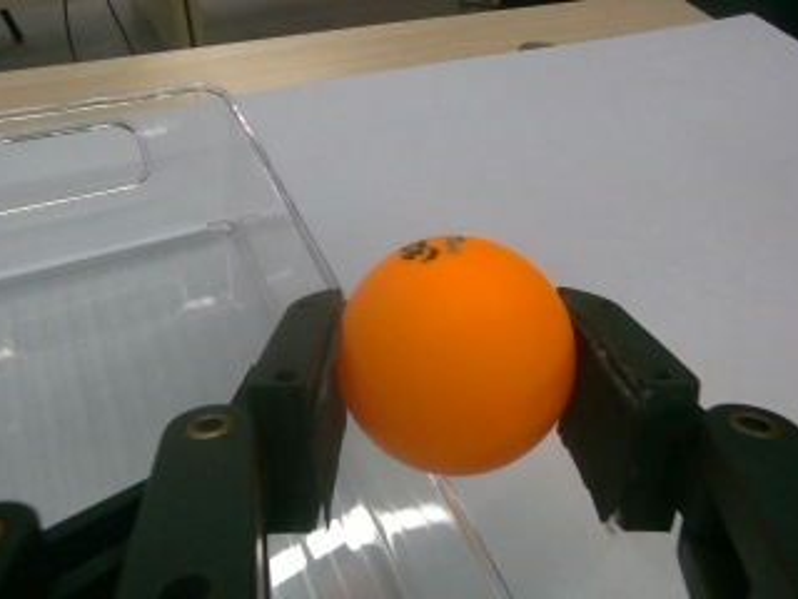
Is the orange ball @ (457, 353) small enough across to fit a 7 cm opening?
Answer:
Yes.
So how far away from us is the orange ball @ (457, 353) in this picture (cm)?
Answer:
It's roughly 6.8 cm from the lens.
